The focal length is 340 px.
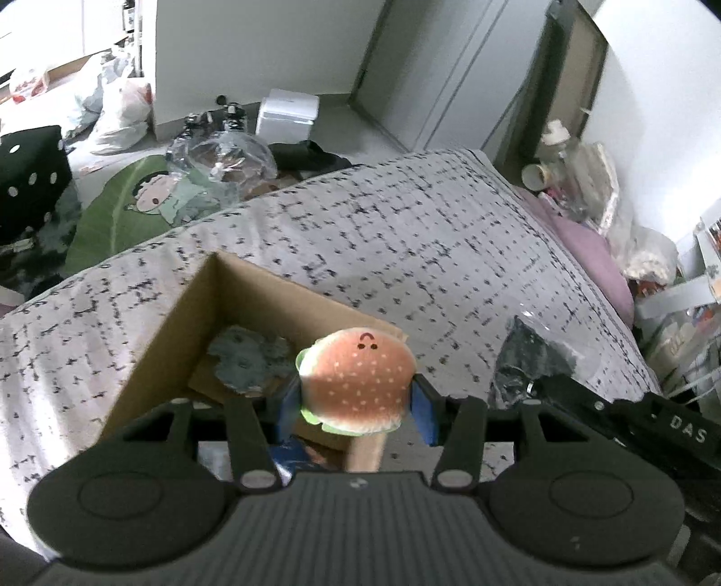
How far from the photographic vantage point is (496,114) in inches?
36.00

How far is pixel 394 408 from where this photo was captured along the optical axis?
0.423ft

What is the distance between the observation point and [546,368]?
0.546 ft

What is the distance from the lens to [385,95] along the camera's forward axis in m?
1.224

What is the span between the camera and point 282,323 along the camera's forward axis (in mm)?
252

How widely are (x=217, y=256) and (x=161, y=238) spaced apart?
13.4cm

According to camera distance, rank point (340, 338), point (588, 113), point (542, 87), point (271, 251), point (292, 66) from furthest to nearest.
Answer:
point (292, 66)
point (588, 113)
point (542, 87)
point (271, 251)
point (340, 338)

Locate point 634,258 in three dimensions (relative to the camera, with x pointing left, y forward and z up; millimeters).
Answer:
(-597, 536, 91)

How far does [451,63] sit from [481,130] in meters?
0.274

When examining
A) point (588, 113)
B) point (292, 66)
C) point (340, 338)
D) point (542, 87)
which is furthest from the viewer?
point (292, 66)

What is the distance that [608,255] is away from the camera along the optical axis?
51.6cm

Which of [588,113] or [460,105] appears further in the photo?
[460,105]

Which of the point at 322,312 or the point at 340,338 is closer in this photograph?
the point at 340,338

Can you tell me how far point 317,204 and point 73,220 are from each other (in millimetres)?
870

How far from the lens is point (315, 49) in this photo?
3.389 ft

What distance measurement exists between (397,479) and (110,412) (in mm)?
167

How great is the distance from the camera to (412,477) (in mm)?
61

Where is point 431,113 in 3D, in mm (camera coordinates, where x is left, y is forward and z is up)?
(-283, 1109, 707)

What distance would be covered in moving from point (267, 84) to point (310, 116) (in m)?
0.278

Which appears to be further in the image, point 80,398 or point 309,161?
point 309,161

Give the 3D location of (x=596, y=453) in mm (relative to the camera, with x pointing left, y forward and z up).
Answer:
(-56, 58, -36)

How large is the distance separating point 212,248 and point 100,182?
0.913m

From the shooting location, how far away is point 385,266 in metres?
0.363
